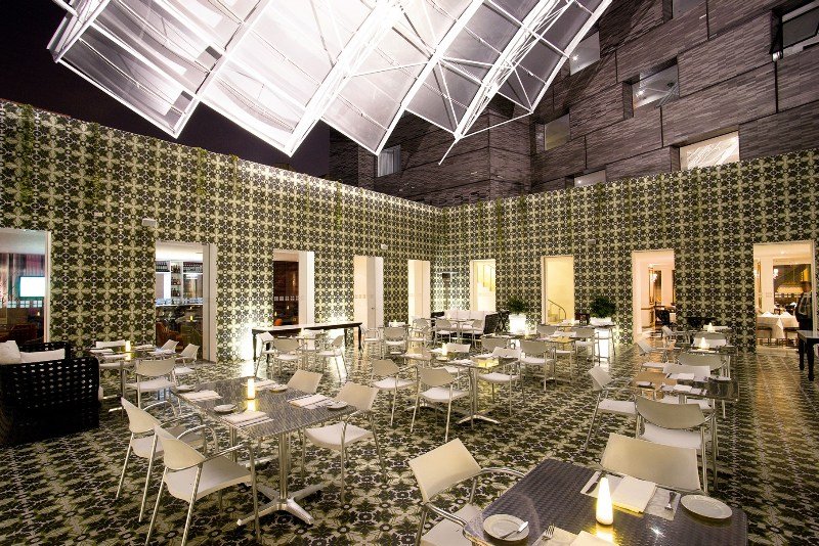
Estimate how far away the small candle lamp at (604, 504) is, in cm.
157.0
